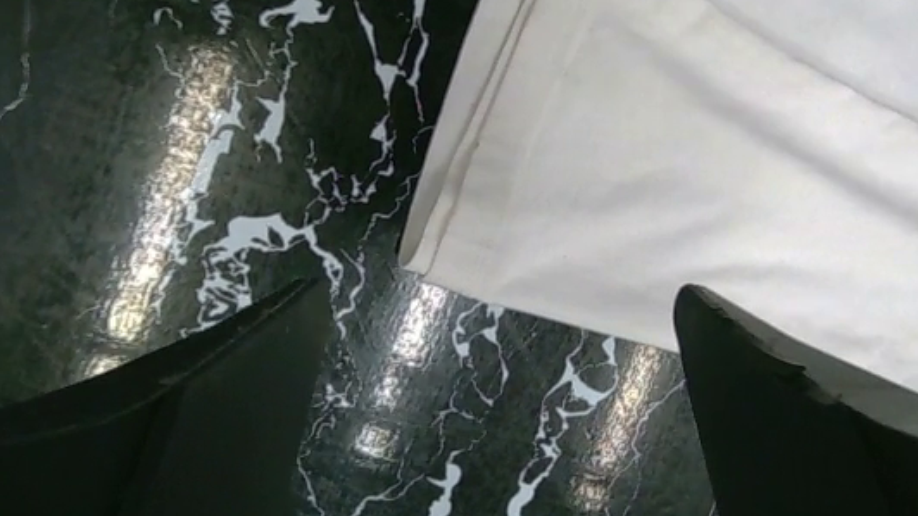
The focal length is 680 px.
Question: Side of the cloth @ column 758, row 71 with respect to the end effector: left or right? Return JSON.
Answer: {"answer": "right"}

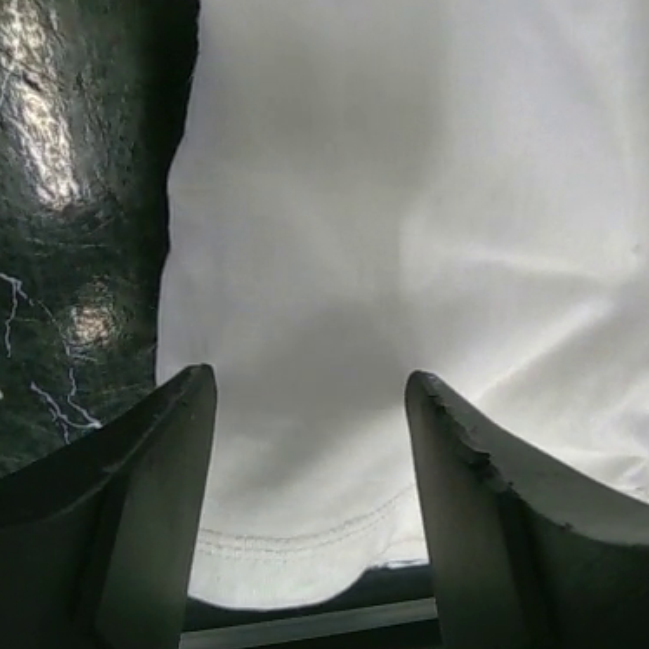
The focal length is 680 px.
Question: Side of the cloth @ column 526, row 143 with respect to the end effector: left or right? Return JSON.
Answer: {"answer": "right"}

